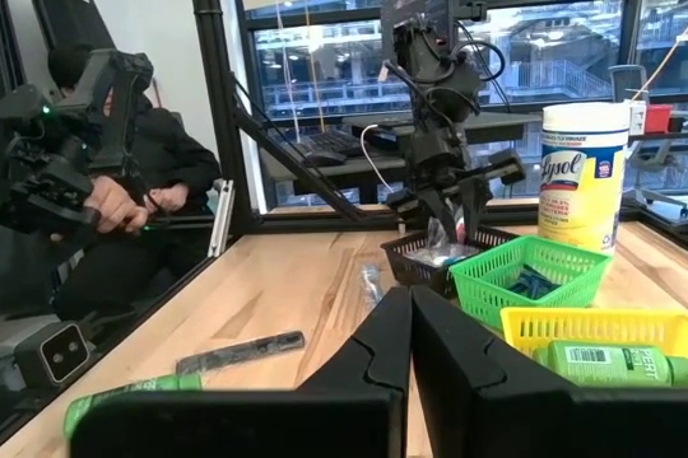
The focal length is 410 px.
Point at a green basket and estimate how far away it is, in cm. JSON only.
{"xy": [552, 258], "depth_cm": 51.7}
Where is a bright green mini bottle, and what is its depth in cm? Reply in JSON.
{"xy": [598, 364], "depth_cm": 30.9}
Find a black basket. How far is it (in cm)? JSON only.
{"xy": [413, 272], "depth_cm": 50.7}
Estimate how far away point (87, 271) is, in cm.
124.6
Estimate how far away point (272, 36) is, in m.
3.413
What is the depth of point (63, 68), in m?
1.393
